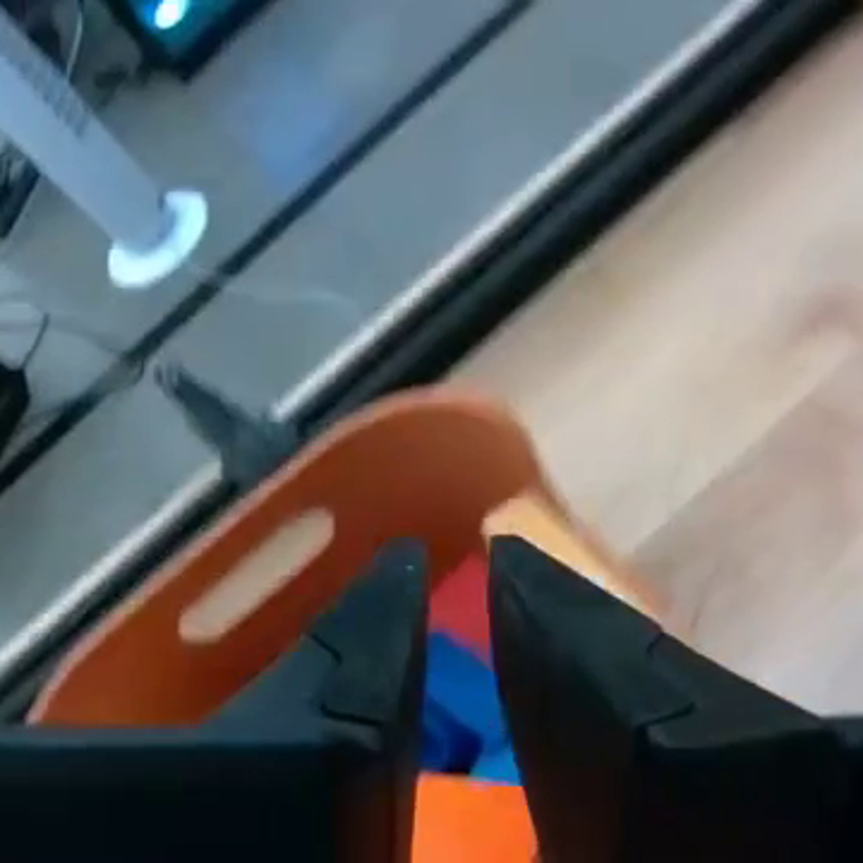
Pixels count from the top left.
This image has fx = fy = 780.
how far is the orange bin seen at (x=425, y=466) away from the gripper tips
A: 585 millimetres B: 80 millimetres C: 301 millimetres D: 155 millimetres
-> B
